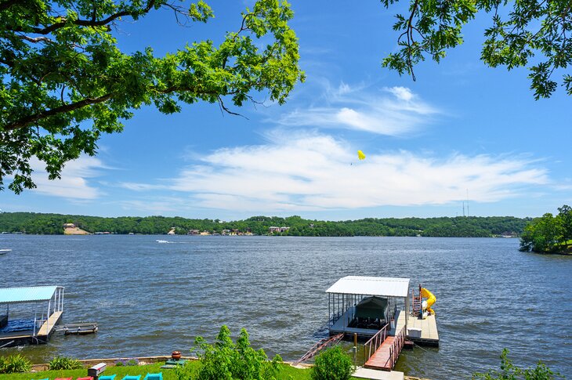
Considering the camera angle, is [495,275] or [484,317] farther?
[495,275]

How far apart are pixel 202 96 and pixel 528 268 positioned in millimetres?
80200

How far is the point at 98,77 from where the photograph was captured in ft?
23.0

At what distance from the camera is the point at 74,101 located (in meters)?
9.91

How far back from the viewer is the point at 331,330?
24.4 metres

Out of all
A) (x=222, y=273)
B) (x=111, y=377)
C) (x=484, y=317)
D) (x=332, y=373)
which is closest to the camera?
(x=332, y=373)

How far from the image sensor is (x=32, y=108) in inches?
346

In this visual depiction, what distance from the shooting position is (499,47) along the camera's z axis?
6848 millimetres

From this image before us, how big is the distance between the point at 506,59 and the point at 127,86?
723 cm

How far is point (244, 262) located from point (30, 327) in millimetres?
53414

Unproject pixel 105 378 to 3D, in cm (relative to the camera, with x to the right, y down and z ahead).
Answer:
(-704, 733, 1411)

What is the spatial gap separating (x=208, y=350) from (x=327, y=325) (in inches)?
920

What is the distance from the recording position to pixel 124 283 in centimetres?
4816

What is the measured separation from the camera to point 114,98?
7375 mm

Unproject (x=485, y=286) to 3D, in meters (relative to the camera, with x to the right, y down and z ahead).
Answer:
(26.63, 12.87, 48.38)

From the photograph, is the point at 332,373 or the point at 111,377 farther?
the point at 111,377

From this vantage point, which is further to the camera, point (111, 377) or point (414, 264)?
point (414, 264)

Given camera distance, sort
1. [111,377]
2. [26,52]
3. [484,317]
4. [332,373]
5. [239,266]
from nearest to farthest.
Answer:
[26,52]
[332,373]
[111,377]
[484,317]
[239,266]

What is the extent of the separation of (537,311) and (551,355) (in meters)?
13.7

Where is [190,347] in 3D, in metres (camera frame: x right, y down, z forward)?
(-6.23, 10.31, 23.72)

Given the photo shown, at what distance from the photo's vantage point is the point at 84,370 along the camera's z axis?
15.9 metres

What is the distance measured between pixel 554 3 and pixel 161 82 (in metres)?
7.54

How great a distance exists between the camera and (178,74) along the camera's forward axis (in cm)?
817
